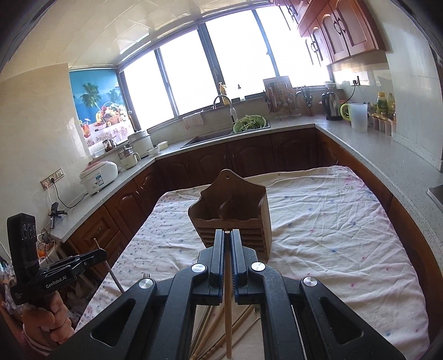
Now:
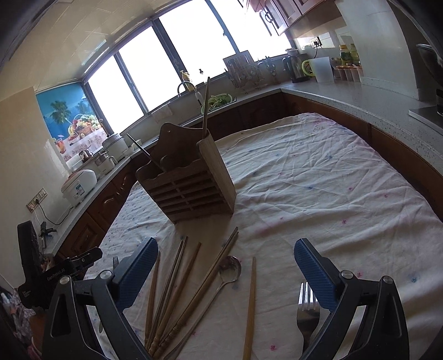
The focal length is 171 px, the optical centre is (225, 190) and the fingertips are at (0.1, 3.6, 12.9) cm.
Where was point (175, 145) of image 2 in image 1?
[230, 192]
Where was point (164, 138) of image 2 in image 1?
[221, 182]
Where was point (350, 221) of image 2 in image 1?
[357, 285]
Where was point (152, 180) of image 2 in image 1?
[205, 221]
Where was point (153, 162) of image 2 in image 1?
[204, 201]
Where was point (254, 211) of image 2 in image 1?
[286, 262]
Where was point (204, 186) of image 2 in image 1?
[252, 238]
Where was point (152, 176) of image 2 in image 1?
[205, 217]
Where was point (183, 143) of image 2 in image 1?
[238, 192]
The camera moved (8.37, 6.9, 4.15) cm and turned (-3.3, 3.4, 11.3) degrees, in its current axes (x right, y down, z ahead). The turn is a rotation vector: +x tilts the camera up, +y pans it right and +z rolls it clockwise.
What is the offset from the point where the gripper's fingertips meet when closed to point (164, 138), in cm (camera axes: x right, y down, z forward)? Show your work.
In image 1: (221, 182)
Lens distortion: too large to triangulate
Depth: about 30.4 cm
Right of the camera: about -11.7 cm
Down from the camera: about -10.0 cm
From the fingertips = (right, down, depth) - fingertips = (-11.7, -10.0, 30.4) - (0.1, 3.6, 12.9) = (-11.8, -13.6, 17.5) cm
Between the fingers? no
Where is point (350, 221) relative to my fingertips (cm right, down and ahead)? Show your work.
In image 1: (357, 285)
Lens distortion: too large to triangulate
Depth: about 18.2 cm
Right of the camera: about 17.0 cm
Down from the camera: about 4.2 cm
From the fingertips = (right, down, depth) - fingertips = (17.0, 4.2, 18.2) - (0.1, 3.6, 12.9) = (16.9, 0.6, 5.3) cm
Between the fingers? no
